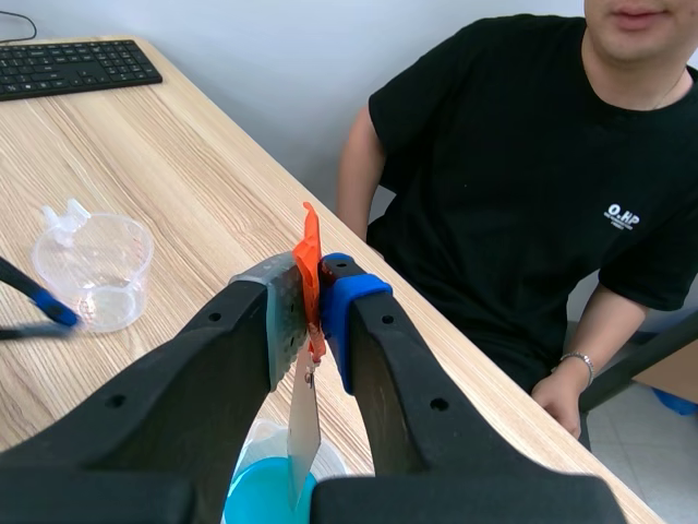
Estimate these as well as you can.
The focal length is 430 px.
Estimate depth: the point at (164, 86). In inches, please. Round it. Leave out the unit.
28
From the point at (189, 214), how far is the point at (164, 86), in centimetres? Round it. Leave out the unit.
30
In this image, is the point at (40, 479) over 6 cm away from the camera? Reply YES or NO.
NO
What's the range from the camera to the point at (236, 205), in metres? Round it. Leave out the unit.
0.58
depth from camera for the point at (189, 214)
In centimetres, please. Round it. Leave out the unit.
54
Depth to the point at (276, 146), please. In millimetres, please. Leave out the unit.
976
